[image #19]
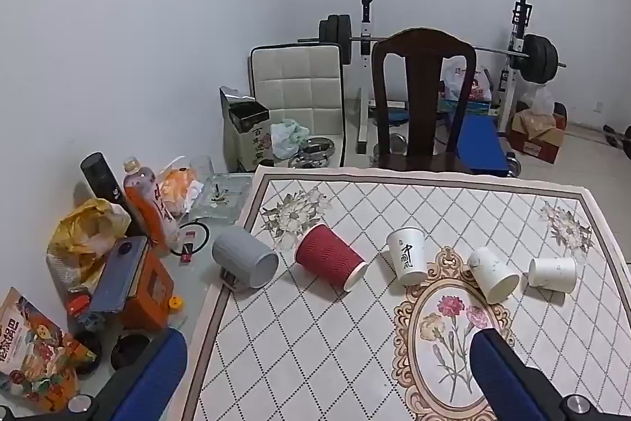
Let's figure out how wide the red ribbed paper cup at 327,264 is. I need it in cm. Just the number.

7.9

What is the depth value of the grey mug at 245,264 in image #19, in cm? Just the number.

57.7

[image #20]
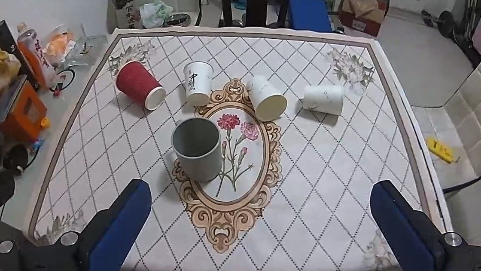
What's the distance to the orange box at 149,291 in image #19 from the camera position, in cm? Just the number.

53.3

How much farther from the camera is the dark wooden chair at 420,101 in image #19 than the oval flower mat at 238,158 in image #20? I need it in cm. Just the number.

75.9

